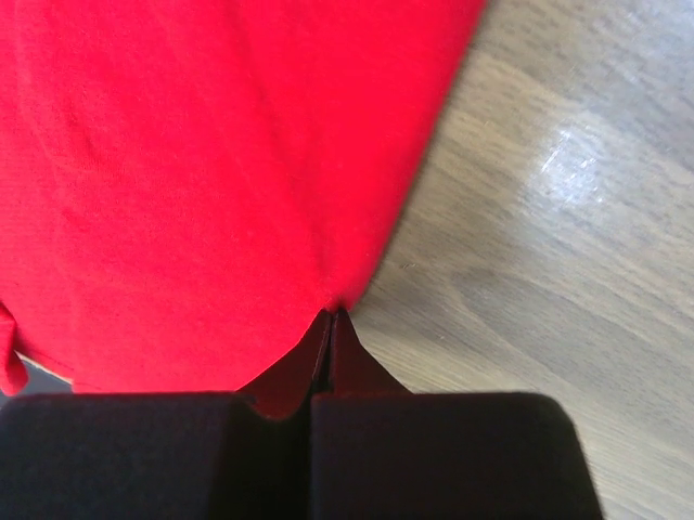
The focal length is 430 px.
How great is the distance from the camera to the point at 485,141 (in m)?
0.096

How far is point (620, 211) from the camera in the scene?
0.320 feet

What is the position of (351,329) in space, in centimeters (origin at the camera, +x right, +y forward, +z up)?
(0.1, 12.3, -1.9)

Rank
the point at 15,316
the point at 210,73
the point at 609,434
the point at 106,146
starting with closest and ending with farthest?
the point at 210,73, the point at 106,146, the point at 609,434, the point at 15,316

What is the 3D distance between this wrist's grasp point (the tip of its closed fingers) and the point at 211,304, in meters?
0.049

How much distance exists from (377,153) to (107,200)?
9.6 centimetres

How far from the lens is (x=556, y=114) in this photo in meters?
0.088

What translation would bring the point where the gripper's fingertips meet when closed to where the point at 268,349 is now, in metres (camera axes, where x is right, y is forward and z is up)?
(-0.027, 0.023, -0.016)

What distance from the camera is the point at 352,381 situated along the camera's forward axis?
0.277 feet

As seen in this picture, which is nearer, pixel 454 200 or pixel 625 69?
pixel 625 69

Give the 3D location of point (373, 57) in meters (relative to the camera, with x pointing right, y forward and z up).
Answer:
(0.005, 0.090, 0.043)

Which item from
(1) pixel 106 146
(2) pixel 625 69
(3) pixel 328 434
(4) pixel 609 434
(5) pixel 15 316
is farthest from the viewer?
(5) pixel 15 316

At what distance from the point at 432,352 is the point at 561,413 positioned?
119 mm

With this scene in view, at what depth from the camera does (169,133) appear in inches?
4.62

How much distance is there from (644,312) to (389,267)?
0.231ft

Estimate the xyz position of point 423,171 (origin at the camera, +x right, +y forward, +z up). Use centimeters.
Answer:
(1.8, 10.6, 2.3)

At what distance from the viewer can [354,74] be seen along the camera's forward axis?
9.3 cm

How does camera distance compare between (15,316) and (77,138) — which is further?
(15,316)

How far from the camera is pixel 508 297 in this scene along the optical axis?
0.124 meters

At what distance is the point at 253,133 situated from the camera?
0.110m

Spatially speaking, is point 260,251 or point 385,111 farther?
point 260,251

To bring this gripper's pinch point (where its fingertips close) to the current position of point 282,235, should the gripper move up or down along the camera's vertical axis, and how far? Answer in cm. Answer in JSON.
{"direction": "up", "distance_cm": 2.8}

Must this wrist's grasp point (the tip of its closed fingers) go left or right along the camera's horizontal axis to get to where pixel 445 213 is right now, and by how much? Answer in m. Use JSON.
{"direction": "right", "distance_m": 0.031}

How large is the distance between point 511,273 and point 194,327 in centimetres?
12.6

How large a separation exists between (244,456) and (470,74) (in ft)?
0.270

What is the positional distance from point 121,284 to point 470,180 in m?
0.140

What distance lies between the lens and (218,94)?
0.105 m
